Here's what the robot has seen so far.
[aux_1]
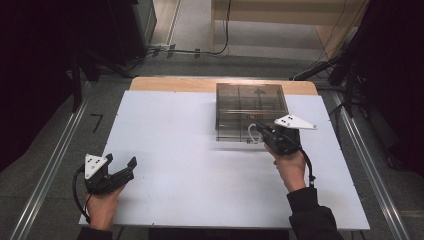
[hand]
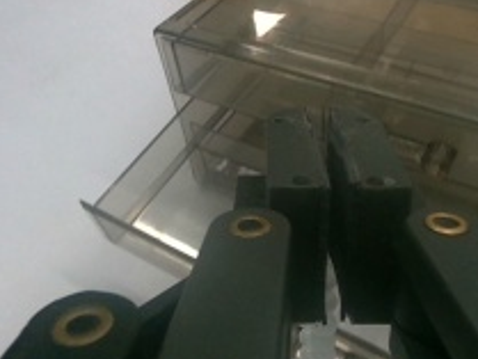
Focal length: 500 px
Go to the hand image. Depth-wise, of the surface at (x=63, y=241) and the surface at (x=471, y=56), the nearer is the surface at (x=471, y=56).
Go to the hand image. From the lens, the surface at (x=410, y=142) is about 7 inches away.
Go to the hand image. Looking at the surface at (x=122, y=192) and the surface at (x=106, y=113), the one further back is the surface at (x=106, y=113).
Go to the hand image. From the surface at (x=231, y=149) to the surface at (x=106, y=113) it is 5 inches.
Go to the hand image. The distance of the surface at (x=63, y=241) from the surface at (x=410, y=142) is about 8 inches.
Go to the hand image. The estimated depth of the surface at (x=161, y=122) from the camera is 13 inches.
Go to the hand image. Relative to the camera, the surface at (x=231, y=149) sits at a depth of 10 inches.
